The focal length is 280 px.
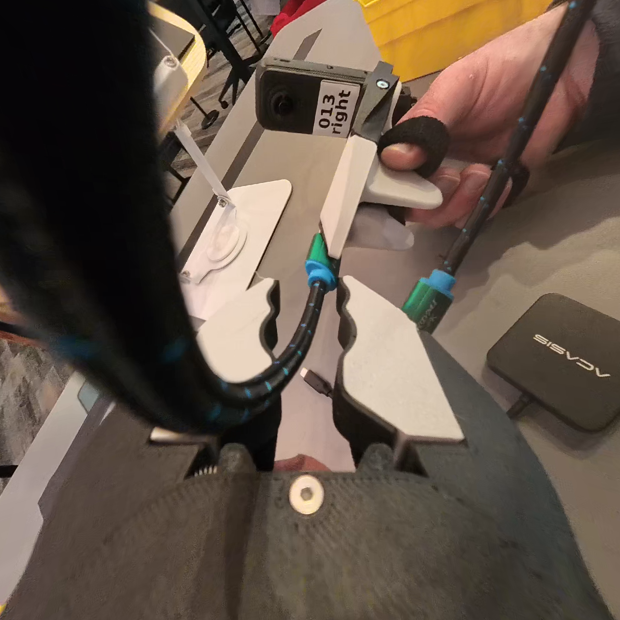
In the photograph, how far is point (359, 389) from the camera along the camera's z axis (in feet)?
0.240

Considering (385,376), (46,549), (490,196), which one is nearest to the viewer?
(46,549)

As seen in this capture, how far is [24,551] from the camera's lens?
0.376m

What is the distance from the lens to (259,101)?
20.4cm

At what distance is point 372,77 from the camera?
14.8 centimetres

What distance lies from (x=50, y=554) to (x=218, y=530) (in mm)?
28

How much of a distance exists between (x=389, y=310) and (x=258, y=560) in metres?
0.080

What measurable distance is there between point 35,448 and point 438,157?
2.318ft

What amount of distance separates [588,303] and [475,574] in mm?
202

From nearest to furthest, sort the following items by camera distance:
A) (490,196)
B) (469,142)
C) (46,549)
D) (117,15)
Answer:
1. (117,15)
2. (46,549)
3. (490,196)
4. (469,142)

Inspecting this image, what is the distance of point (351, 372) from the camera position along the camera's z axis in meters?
0.078

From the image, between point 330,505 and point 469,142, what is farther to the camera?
point 469,142

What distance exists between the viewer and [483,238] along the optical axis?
0.725 ft

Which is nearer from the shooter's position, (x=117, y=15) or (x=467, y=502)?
(x=117, y=15)

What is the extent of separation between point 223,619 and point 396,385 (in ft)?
0.178

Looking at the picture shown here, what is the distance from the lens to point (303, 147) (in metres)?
0.411

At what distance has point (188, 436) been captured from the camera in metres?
0.062

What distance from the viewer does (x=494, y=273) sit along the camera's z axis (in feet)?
0.677

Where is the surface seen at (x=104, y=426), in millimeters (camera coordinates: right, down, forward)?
(-48, 27, 64)

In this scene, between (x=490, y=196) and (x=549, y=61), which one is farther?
(x=490, y=196)

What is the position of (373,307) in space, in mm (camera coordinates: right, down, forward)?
(24, -1, 103)

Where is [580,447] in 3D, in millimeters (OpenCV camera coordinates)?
(145, 74, 151)
